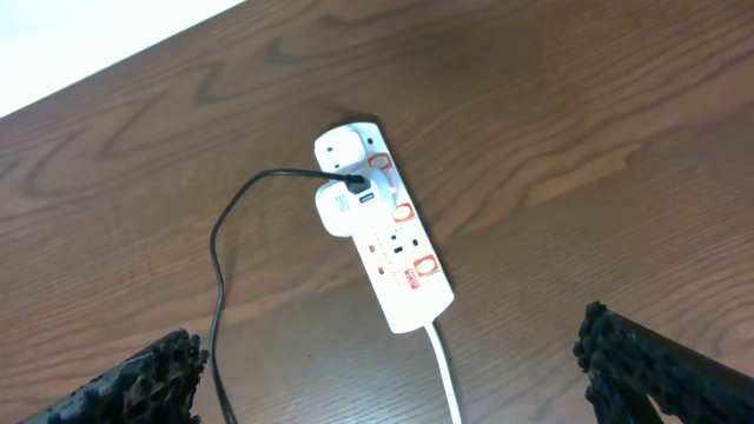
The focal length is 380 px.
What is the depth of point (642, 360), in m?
0.071
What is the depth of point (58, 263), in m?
0.435
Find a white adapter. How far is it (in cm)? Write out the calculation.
Pixel: (368, 212)
Edges: (330, 131), (420, 326)
Apparent size = √((420 - 330)² + (326 - 131)²) = 215 px
Real size ≈ 20.4 cm
Distance = focal length × real size / apparent size = 380 × 20.4 / 215 = 36.1 cm
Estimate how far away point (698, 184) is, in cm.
35.1
